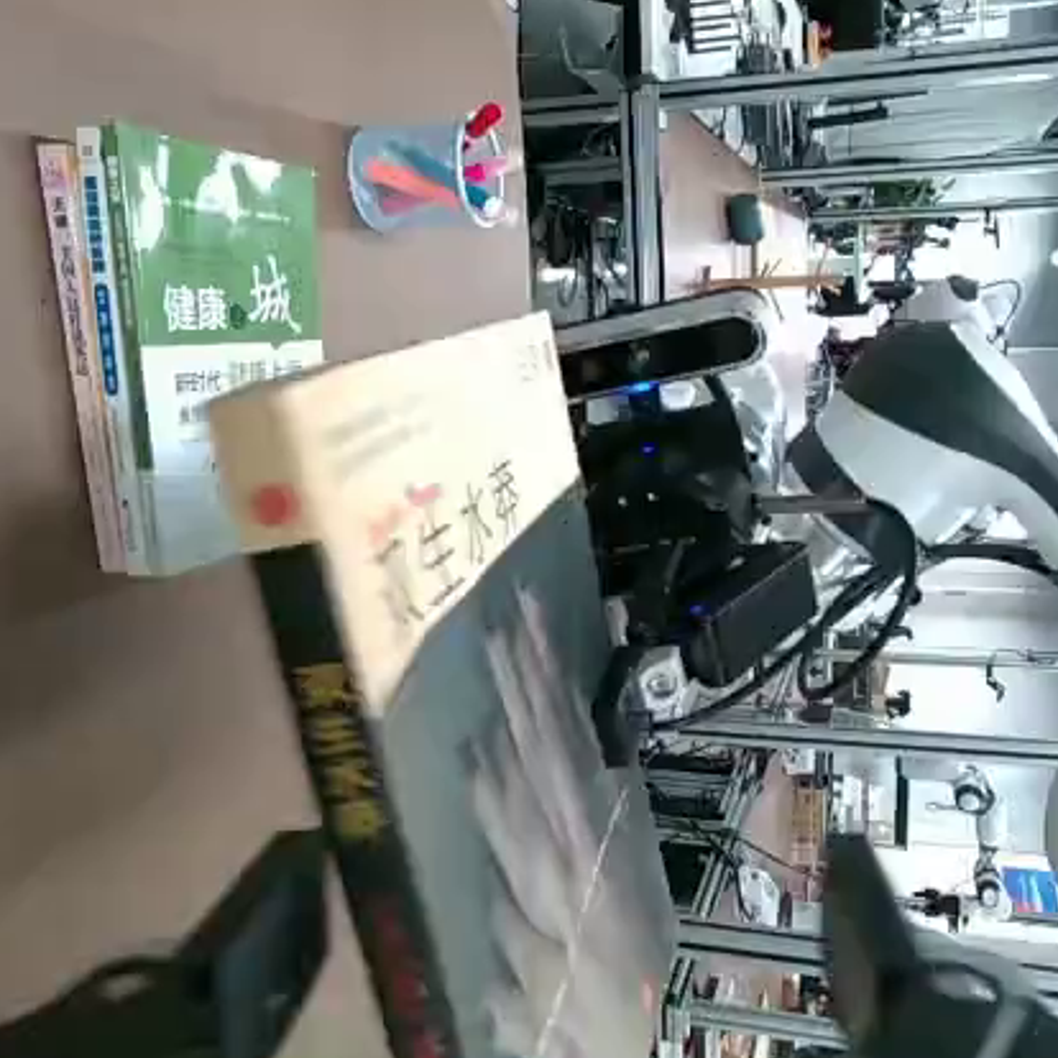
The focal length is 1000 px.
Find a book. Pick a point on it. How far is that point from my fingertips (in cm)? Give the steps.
Where the fingertips would meet: pixel (580, 860), depth: about 15.6 cm
Book: pixel (57, 159), depth: about 50.7 cm
Ahead = object depth - fingertip depth = 50.7 - 15.6 = 35.1 cm
Right of the fingertips: about -28.9 cm
Down from the fingertips: about -24.6 cm
Total distance = sqrt(ahead^2 + right^2 + down^2) = sqrt(35.1^2 + (-28.9)^2 + (-24.6)^2) = 51.7 cm
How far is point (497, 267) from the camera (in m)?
1.06
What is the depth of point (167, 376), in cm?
54.2
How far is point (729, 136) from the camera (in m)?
2.31
